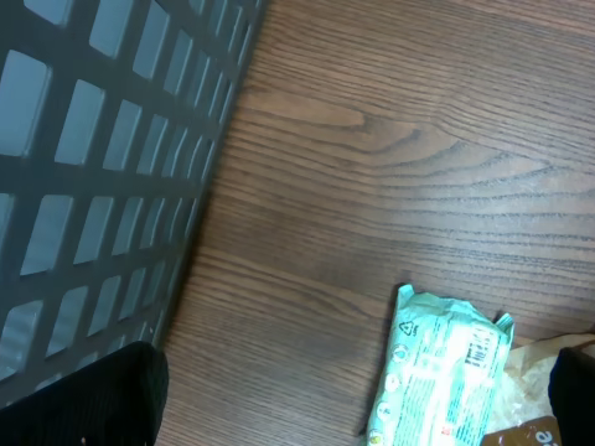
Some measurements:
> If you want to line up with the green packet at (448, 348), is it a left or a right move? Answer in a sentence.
Compared with the jaws, the green packet at (448, 348) is off to the right.
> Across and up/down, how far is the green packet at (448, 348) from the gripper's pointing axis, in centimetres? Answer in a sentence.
To center the green packet at (448, 348) on the tool axis, the gripper moves 6.2 cm to the right and 11.4 cm down.
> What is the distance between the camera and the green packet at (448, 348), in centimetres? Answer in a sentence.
The green packet at (448, 348) has a depth from the camera of 25.8 cm.
